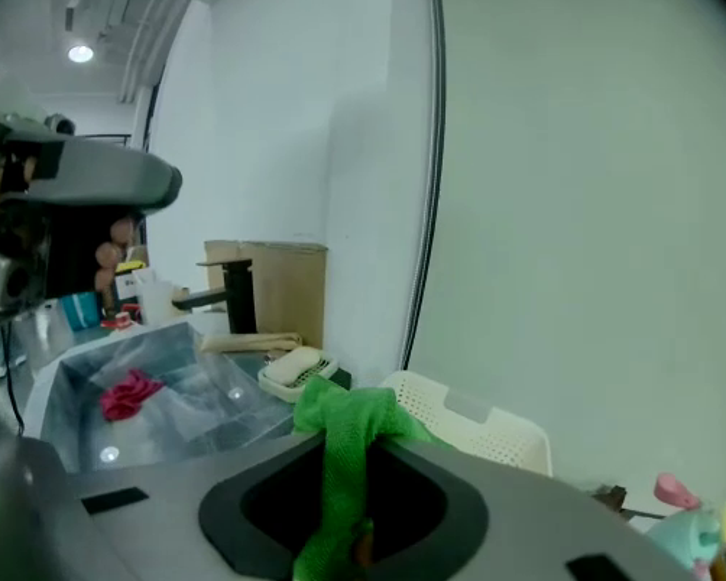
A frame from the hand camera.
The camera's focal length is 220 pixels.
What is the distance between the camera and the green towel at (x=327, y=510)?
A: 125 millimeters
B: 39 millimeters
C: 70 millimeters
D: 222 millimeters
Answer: C
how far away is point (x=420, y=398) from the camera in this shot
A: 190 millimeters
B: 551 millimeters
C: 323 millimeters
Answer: C
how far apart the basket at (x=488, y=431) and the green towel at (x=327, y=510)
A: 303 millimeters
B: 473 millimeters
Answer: A
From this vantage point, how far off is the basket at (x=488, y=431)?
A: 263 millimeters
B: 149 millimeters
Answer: A
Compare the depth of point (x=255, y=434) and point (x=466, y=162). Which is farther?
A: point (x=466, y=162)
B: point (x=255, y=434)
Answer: A
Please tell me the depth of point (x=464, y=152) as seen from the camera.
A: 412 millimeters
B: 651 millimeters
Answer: A
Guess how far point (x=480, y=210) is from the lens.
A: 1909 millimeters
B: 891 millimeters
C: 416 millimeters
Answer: C
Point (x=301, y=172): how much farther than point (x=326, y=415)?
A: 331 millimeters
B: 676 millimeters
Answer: A
